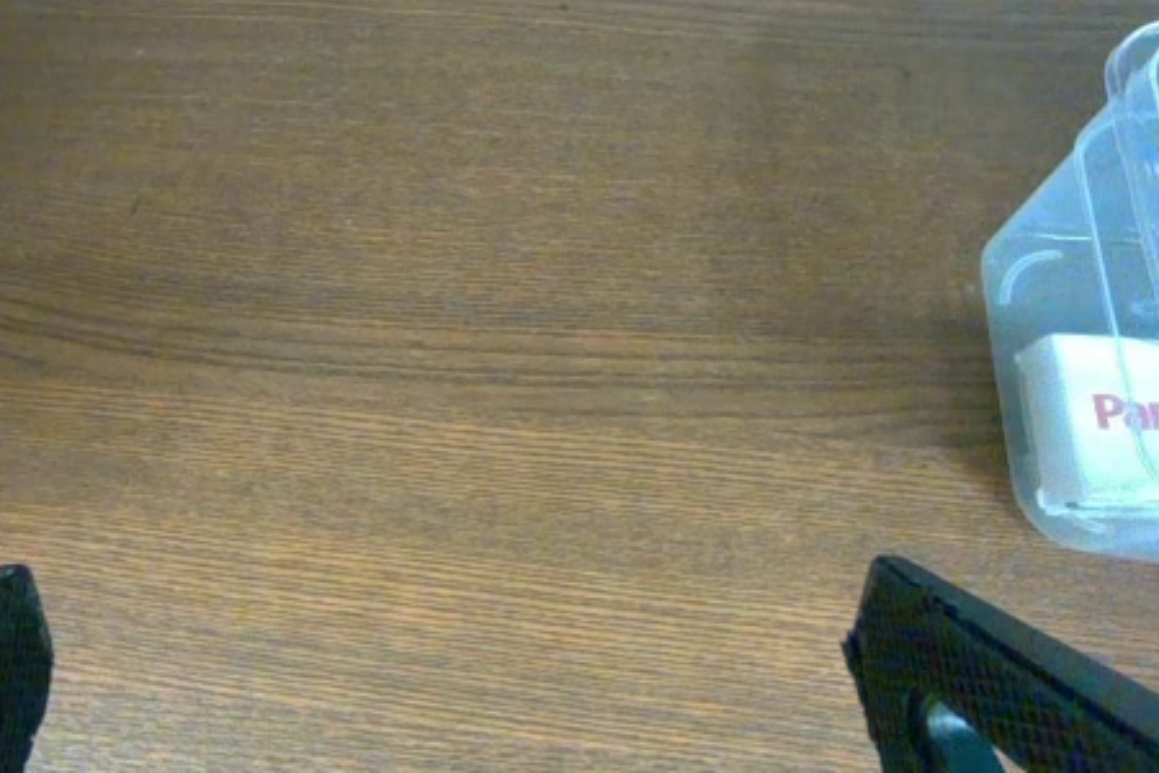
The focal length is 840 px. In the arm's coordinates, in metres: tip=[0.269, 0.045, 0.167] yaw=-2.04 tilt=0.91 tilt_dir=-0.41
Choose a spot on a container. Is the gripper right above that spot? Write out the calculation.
Container: pixel (1101, 385)
Spot straight below the gripper: (494, 676)
Gap right in the image ≈ 0.186 m
Gap up in the image ≈ 0.081 m
Image right, in the arm's axes = (cos(yaw), sin(yaw)) = (cos(-2.04), sin(-2.04)) = (-0.452, -0.892)
Image up, in the arm's axes = (-sin(yaw), cos(yaw)) = (0.892, -0.452)
Move = gap right × image right + gap up × image up = 0.186 × (-0.452, -0.892) + 0.081 × (0.892, -0.452) = (-0.012, -0.203) m
New position = tip + move = (0.269, 0.045) + (-0.012, -0.203) = (0.257, -0.158) m
Distance to move = √((-0.012)² + (-0.203)²) = 0.203 m
Lined up (within 0.02 m)? 0.203 ≥ 0.02, so no
